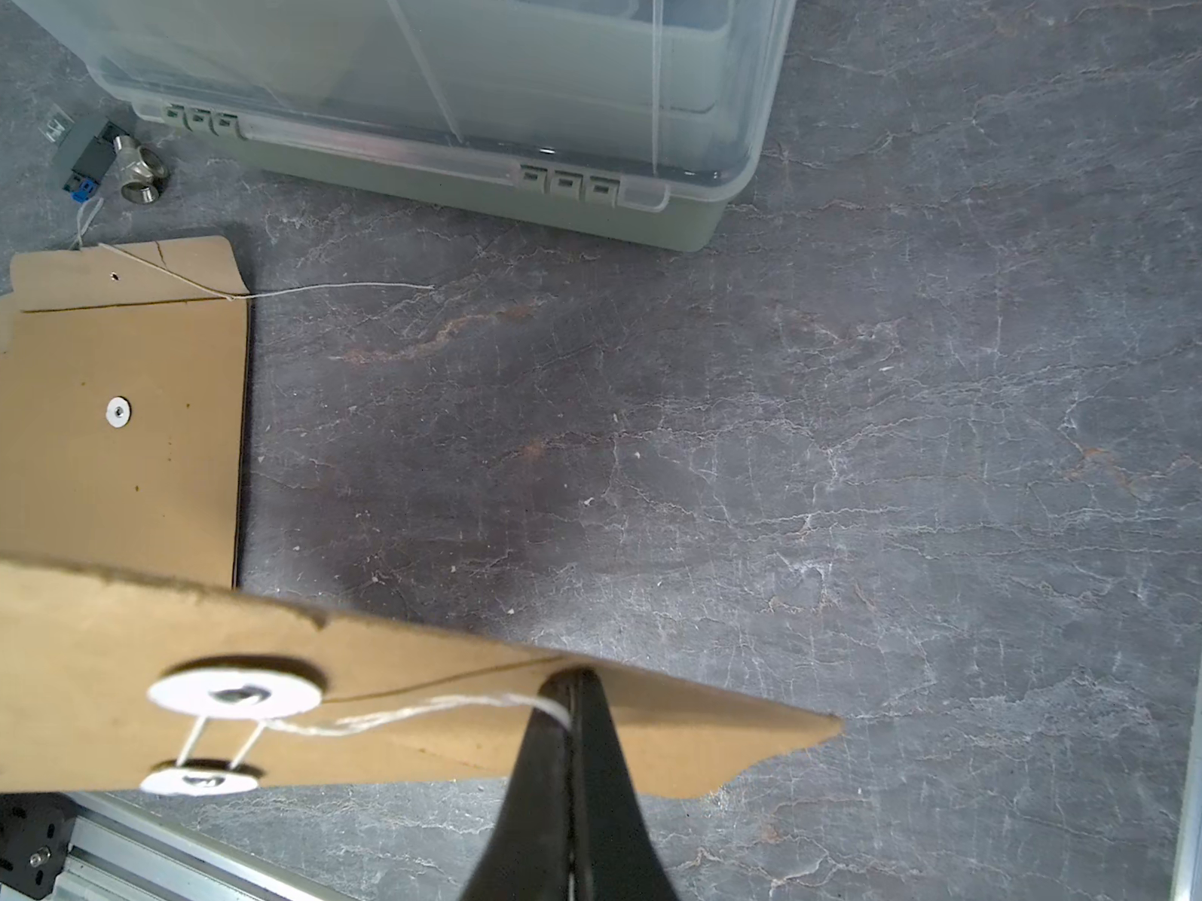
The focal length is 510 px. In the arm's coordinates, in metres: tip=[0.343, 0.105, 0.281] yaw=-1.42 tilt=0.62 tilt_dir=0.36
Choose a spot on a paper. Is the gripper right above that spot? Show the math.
Paper: at (34, 708)
Spot straight below the gripper: (629, 567)
Error right in the image ~ -0.097 m
Error up in the image ~ 0.004 m
Image right, in the arm's axes = (cos(yaw), sin(yaw)) = (cos(-1.42), sin(-1.42)) = (0.150, -0.989)
Image up, in the arm's axes = (-sin(yaw), cos(yaw)) = (0.989, 0.150)
Move = error right * image right + error up * image up = -0.097 * (0.150, -0.989) + 0.004 * (0.989, 0.150) = (-0.011, 0.097) m
Goal = tip + move = (0.343, 0.105) + (-0.011, 0.097) = (0.332, 0.202) m
Length of the move = sqrt((-0.011)**2 + 0.097**2) = 0.098 m
Lined up (within 0.02 m)? 0.098 >= 0.02, so no
